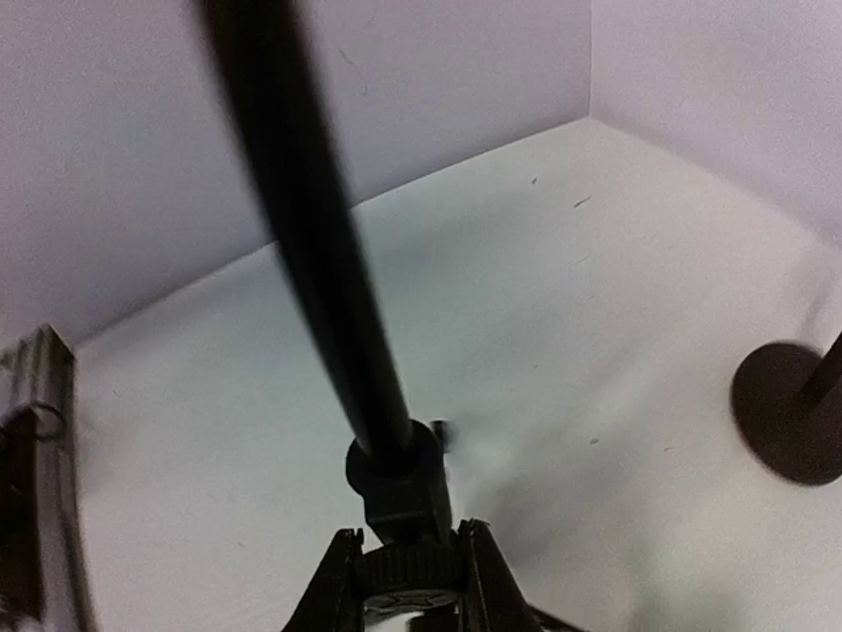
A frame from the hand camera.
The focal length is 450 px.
side-to-side offset of the tripod stand at x=430, y=569 from fingertips
Answer in a sentence. Answer: The TCP must translate sideways to align with the tripod stand at x=430, y=569, by 0.004 m to the right.
